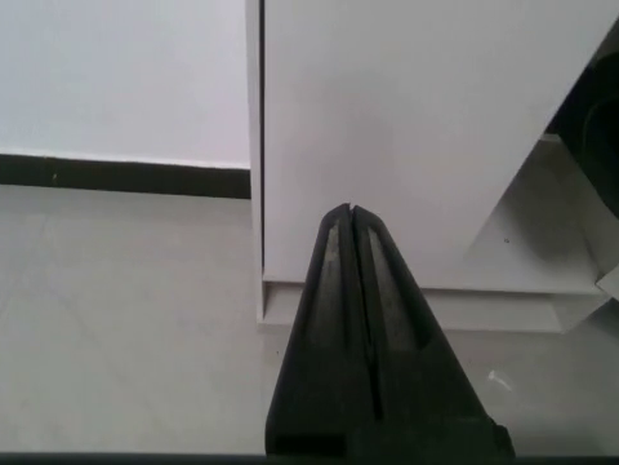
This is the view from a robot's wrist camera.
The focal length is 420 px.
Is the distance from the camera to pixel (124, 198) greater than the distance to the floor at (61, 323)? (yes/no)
yes
